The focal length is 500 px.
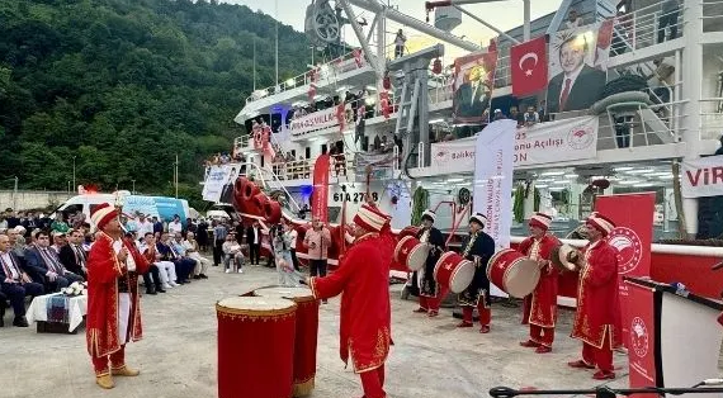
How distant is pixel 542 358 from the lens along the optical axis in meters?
5.98

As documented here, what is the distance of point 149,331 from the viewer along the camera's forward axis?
6.70 meters

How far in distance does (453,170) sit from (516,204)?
202cm

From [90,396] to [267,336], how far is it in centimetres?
200

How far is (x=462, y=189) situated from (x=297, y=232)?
4.93m

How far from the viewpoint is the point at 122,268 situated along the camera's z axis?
4.63 meters

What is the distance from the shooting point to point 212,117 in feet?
204

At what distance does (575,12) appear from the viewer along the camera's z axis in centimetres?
1583

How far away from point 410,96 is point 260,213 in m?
11.6

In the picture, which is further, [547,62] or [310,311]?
[547,62]

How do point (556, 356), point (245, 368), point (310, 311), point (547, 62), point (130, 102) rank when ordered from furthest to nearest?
point (130, 102)
point (547, 62)
point (556, 356)
point (310, 311)
point (245, 368)

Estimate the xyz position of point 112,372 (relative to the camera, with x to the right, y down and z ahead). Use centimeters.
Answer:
(-247, 171, 470)

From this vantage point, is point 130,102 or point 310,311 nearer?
point 310,311

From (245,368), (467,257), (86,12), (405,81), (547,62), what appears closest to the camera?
(245,368)

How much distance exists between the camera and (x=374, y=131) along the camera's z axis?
69.4 feet

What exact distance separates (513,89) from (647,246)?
33.0 feet

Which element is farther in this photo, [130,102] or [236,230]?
[130,102]

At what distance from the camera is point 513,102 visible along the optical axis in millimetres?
16057

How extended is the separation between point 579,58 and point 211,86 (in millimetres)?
62696

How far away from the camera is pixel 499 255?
675 centimetres

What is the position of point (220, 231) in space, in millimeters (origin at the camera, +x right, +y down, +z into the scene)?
(-4715, 1077, 16239)

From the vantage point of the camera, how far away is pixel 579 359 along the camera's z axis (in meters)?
5.87

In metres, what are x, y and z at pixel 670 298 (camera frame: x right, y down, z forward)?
(2.29, 0.75, 3.97)
